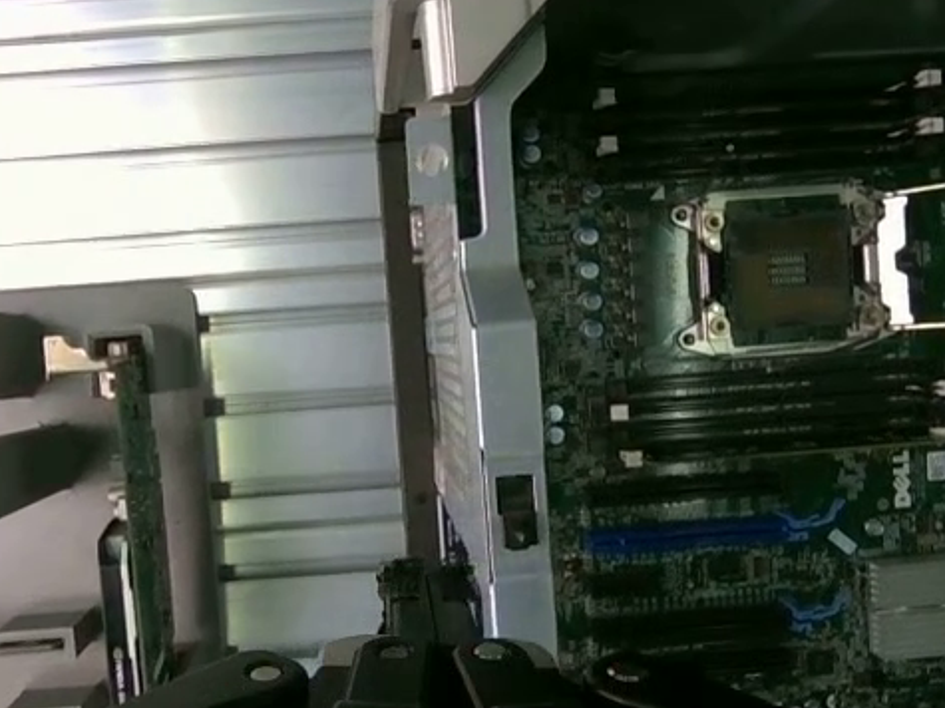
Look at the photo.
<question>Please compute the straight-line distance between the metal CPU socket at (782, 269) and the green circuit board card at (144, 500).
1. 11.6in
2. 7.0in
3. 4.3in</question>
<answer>1. 11.6in</answer>
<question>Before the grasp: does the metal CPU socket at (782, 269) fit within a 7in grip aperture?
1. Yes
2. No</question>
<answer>1. Yes</answer>
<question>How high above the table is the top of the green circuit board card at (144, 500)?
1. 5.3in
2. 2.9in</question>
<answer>2. 2.9in</answer>
